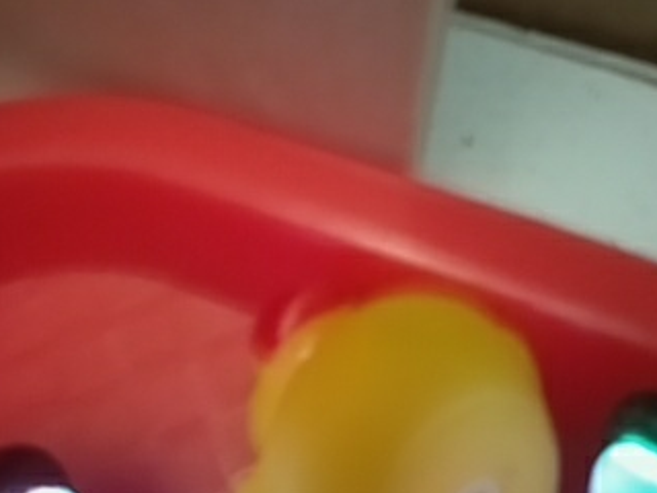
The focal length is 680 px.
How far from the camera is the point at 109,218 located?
8.6 cm

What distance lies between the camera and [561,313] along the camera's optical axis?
71 millimetres

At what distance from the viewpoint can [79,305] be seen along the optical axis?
0.296 ft

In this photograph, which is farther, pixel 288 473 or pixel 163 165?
pixel 163 165

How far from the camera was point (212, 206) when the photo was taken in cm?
8.0

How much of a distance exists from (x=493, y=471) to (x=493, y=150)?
0.058 m

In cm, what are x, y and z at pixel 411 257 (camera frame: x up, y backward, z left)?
(-0.1, -7.4, -0.9)

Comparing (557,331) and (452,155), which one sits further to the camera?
(452,155)

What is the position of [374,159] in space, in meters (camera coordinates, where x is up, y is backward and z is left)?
(0.010, -0.080, -0.005)

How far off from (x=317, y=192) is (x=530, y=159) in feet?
0.138

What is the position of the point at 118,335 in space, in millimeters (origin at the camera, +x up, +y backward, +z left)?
(-12, -88, 27)

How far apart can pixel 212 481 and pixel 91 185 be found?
0.039 m

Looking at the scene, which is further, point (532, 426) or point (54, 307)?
point (54, 307)

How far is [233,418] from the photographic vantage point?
8.4 cm

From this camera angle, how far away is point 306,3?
0.062m

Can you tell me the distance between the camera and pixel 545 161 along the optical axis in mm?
102

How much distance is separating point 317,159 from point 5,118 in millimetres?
40

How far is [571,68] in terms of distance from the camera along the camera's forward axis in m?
0.109

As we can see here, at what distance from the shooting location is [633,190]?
100 millimetres
